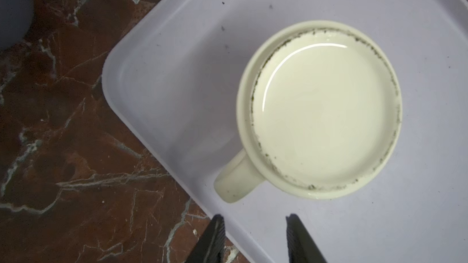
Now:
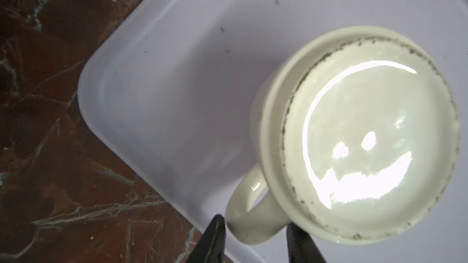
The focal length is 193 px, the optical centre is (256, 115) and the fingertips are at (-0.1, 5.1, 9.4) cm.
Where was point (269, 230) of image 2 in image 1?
[247, 184]
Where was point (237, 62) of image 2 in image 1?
[234, 56]
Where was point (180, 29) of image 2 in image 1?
[187, 27]
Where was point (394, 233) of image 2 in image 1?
[343, 187]
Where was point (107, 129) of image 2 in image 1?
[123, 107]
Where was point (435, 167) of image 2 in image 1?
[380, 135]
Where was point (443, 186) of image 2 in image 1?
[386, 150]
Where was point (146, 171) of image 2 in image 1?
[152, 145]
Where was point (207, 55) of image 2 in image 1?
[209, 50]
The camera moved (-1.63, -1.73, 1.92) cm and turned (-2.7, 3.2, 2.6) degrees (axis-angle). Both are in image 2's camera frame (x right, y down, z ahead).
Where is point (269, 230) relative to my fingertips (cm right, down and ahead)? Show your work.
Match in image 1: (247, 184)
Lens distortion: small
With the camera's turn undone = (247, 184) rotated by (2.7, -3.2, -2.6) degrees = (239, 175)
Shift in y = 175 − 230 = -55 px
Pixels from centre = 175 − 115 = 60 px
Depth = (focal length × move down − pixels from centre × move ahead) ÷ shift = (193 × (-1.73) − 60 × 1.92) ÷ (-55) = (-333.89 − 115.2) ÷ (-55) = -449.09 ÷ (-55) = 8.2 cm
Right of the camera ≈ 0.5 cm
Down from the camera ≈ 4.6 cm
From the fingertips = (right, down, depth) − fingertips = (0.5, 4.6, 8.2) − (-0.1, 5.1, 9.4) = (0.6, -0.5, -1.2) cm
Between the fingers? maybe
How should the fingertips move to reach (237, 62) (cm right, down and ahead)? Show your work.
Match in image 1: (234, 56)
Lens distortion: small
With the camera's turn undone = (234, 56) rotated by (2.7, -3.2, -2.6) degrees = (220, 47)
Shift in x = 220 − 237 = -17 px
Pixels from centre = 220 − 256 = -36 px
Depth = (focal length × move right − pixels from centre × move ahead) ÷ shift = (193 × (-1.63) − (-36) × 1.92) ÷ (-17) = (-314.59 − (-69.12)) ÷ (-17) = -245.47 ÷ (-17) = 14.4 cm
Right of the camera ≈ -1.4 cm
Down from the camera ≈ -3.8 cm
From the fingertips = (right, down, depth) − fingertips = (-1.4, -3.8, 14.4) − (-0.1, 5.1, 9.4) = (-1.3, -8.9, 5.0) cm
Between the fingers? no
